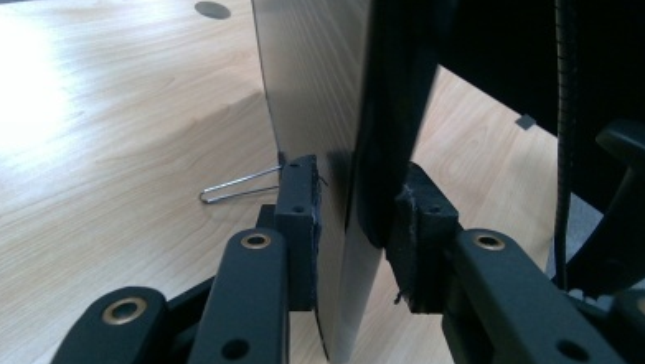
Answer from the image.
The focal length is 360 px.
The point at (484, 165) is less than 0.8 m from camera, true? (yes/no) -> Yes
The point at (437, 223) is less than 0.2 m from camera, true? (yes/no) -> Yes
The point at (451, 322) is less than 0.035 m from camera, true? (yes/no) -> No
